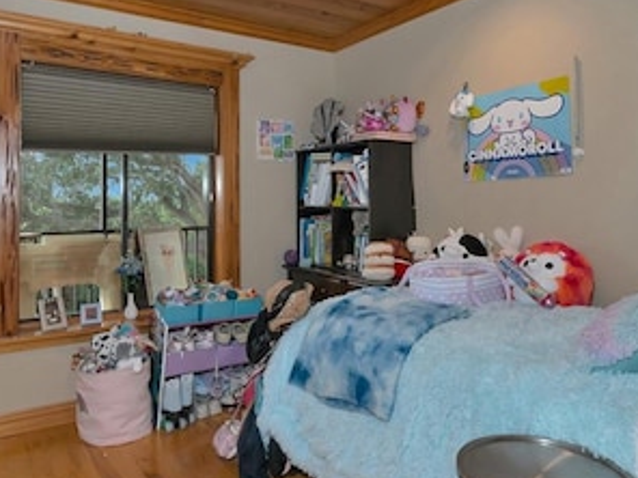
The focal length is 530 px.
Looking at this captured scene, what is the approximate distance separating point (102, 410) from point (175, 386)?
0.38 meters

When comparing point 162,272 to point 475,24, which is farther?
point 162,272

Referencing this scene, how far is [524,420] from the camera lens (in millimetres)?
1500

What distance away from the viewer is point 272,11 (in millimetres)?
3160

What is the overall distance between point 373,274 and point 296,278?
0.76m

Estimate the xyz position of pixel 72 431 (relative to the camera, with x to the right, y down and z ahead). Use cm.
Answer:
(-131, 100, 294)

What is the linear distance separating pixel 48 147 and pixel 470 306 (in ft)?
7.79

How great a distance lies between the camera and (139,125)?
3.20 m

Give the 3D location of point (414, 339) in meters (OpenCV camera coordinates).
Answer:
(0.33, 0.33, 1.89)

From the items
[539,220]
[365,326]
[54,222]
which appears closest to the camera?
[365,326]

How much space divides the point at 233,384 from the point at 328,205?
1201mm

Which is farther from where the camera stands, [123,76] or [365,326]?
[123,76]

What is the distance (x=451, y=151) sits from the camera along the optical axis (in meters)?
2.98

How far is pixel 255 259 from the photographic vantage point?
363cm

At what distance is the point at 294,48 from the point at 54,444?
2794 millimetres

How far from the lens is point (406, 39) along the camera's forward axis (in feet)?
10.5

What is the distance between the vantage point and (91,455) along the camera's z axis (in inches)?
105

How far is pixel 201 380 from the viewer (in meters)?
3.11

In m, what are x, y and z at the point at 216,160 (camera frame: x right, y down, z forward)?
(-0.69, -0.54, 3.49)

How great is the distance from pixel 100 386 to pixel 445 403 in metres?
1.80

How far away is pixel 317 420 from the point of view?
2106 millimetres

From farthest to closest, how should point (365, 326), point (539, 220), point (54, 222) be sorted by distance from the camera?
1. point (54, 222)
2. point (539, 220)
3. point (365, 326)

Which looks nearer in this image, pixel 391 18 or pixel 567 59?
pixel 567 59
